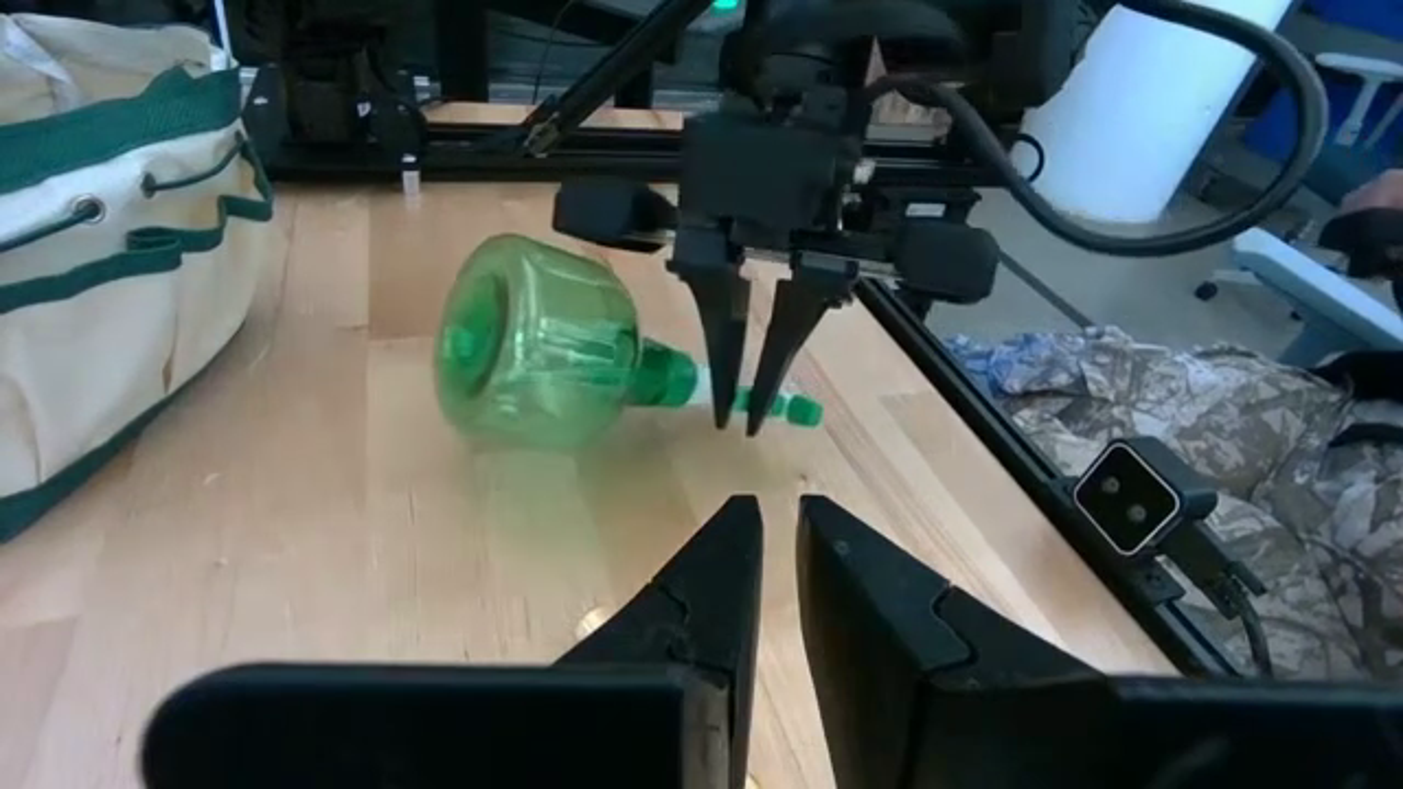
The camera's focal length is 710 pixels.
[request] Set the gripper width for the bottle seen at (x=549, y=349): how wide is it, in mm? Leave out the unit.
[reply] 79
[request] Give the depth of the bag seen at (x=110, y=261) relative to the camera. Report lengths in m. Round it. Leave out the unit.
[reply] 0.25
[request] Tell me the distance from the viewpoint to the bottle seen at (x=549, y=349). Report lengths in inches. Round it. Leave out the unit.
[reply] 11
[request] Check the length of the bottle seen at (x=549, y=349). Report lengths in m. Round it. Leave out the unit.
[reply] 0.13
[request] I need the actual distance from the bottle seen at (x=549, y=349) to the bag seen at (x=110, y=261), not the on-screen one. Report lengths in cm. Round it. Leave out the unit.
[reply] 16
